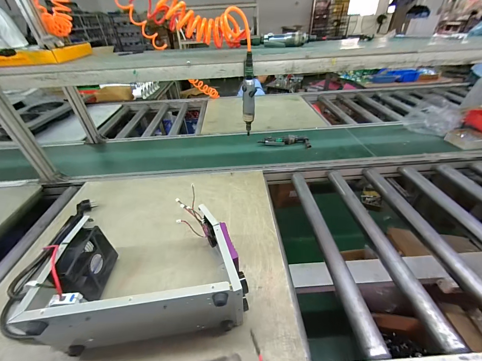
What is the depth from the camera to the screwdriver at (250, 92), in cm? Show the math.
Edge pixels: (247, 51), (249, 134)
True size across the line of sight ≈ 28.2 cm
Size in the image = √((249 − 247)² + (134 − 51)²) = 83 px
Focal length ≈ 210 px
Depth = focal length × true size ÷ size in the image = 210 × 28.2 ÷ 83 = 71.3 cm
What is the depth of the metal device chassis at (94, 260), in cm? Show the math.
Edge pixels: (0, 323), (246, 279)
True size across the line of sight ≈ 53.0 cm
Size in the image = √((246 − 0)² + (323 − 279)²) = 250 px
Depth = focal length × true size ÷ size in the image = 210 × 53.0 ÷ 250 = 44.5 cm
